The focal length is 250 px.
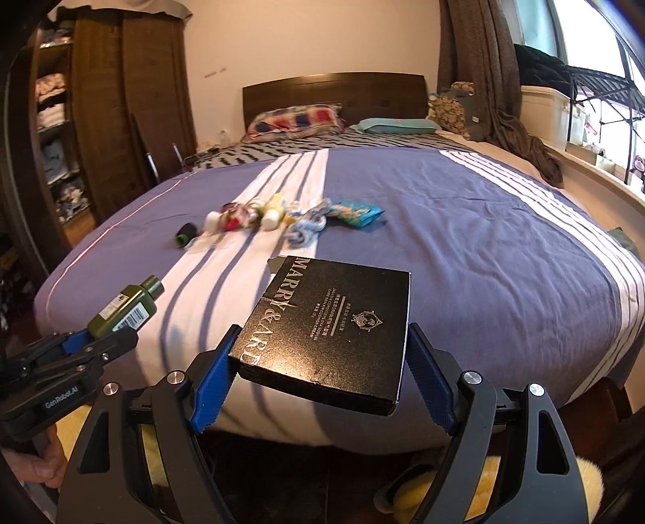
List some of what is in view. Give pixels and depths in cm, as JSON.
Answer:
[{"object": "black box", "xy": [331, 327], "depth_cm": 10.2}, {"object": "bed", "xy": [464, 241], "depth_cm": 27.2}]

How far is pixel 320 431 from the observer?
0.204m

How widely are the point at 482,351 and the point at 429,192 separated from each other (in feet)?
1.146

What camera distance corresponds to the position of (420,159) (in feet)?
2.331

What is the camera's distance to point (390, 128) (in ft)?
4.452

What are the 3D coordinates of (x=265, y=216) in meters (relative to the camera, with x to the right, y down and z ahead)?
(-0.084, -0.073, 0.358)

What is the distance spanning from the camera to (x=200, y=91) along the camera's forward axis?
1.634 m

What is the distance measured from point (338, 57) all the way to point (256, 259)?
2.021m

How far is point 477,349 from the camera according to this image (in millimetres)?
173

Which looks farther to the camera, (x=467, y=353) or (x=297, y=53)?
(x=297, y=53)

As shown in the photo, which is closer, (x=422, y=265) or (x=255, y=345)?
(x=255, y=345)

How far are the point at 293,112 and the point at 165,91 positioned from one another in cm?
116.6

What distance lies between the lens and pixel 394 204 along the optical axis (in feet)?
1.237

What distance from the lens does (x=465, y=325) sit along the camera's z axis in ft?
0.600

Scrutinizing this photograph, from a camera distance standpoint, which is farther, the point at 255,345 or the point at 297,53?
the point at 297,53

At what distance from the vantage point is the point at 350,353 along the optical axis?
3.61 inches

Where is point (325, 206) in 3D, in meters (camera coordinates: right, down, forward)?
(0.006, -0.078, 0.326)

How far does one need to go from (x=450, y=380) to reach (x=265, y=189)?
557 millimetres
